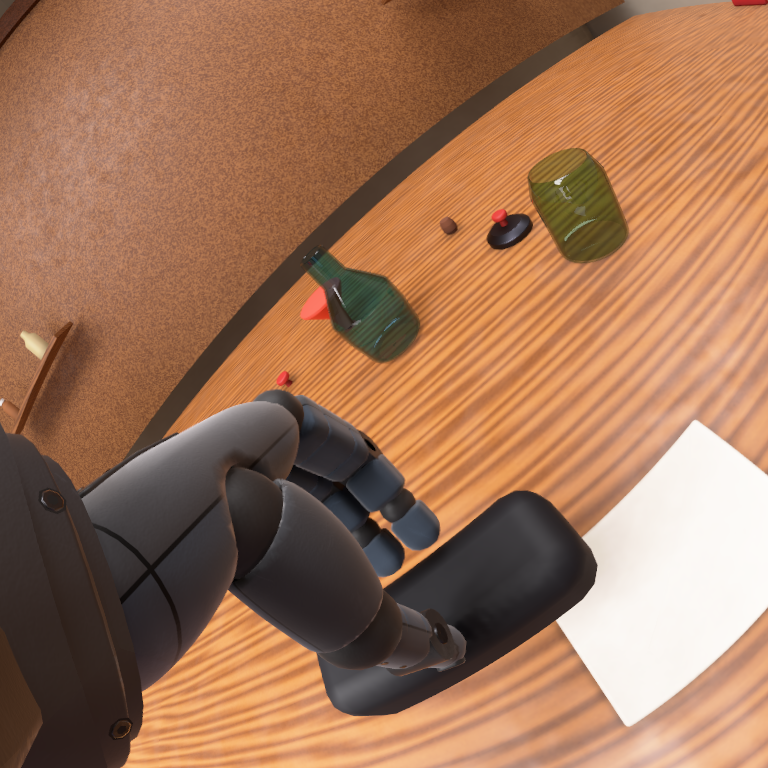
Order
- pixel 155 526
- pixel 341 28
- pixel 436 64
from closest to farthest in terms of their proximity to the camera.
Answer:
1. pixel 155 526
2. pixel 341 28
3. pixel 436 64

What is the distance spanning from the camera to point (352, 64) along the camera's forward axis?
3.829ft

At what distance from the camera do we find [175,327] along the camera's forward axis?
4.815 feet

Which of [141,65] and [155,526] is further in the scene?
[141,65]

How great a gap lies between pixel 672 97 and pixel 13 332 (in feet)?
7.795

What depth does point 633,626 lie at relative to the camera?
0.599 feet

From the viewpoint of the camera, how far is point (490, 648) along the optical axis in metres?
0.116

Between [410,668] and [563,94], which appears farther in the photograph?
[563,94]

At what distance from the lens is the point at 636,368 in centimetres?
30.0

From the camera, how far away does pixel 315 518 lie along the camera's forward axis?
2.85 inches

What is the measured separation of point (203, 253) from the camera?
1370mm

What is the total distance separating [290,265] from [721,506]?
7.600ft

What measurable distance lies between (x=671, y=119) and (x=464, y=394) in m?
0.632

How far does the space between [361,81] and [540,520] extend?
5.423 feet

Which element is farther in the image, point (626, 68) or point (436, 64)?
point (436, 64)

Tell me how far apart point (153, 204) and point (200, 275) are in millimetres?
355

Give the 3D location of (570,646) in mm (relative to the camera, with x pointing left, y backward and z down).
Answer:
(-130, -208, 183)

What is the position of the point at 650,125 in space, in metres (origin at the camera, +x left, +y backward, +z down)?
(-0.475, -0.473, -0.460)

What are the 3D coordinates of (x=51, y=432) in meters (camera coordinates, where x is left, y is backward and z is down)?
(1.671, -1.455, 0.244)

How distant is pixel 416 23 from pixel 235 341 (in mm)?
2021

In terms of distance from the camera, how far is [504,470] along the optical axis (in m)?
0.340

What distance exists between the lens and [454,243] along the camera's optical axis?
66.6 cm

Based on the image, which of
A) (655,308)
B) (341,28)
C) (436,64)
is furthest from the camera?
(436,64)
